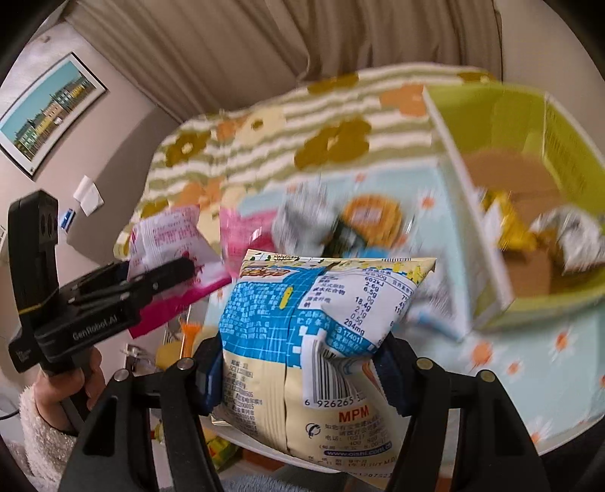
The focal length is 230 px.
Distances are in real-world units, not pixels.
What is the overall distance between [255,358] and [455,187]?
259mm

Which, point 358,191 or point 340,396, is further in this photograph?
point 358,191

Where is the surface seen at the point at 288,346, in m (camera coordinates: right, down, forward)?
(-0.006, 0.032, 0.080)

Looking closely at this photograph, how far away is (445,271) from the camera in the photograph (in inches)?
9.80

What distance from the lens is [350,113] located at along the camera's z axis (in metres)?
0.766

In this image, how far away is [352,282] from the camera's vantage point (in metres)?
0.091

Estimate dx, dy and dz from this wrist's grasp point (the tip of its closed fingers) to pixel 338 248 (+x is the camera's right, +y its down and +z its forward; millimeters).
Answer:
(42, -49, 156)

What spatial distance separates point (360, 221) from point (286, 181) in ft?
1.517

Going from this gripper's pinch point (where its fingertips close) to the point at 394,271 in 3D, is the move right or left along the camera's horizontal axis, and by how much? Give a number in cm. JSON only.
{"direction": "right", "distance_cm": 3.7}

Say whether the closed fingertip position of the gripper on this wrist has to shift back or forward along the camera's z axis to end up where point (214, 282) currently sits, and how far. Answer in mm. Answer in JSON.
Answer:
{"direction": "forward", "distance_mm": 42}

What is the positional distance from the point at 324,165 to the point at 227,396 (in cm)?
70.1

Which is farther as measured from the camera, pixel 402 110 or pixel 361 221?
pixel 402 110

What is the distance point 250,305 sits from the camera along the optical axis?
0.323 feet

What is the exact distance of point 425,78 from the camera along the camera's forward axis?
684 millimetres

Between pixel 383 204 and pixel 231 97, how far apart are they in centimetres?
154.7

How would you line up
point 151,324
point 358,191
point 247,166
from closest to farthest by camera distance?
point 151,324
point 358,191
point 247,166

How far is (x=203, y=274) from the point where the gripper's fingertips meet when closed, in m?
0.091

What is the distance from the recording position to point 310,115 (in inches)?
34.18

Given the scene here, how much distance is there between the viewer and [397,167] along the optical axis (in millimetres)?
568

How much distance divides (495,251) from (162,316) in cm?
25.5

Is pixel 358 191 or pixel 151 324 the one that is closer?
pixel 151 324

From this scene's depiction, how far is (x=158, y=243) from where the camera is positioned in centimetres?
15.1

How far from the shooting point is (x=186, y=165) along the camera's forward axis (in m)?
0.996

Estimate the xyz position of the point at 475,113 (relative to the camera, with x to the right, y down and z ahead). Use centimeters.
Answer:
(26.4, -22.2, 22.7)

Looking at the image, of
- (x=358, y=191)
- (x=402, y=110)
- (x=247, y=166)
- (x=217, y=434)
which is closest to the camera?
(x=217, y=434)

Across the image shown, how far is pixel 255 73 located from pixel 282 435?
1606 millimetres

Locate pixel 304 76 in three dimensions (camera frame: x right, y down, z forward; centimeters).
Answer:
(0.7, -105.0, 103.8)
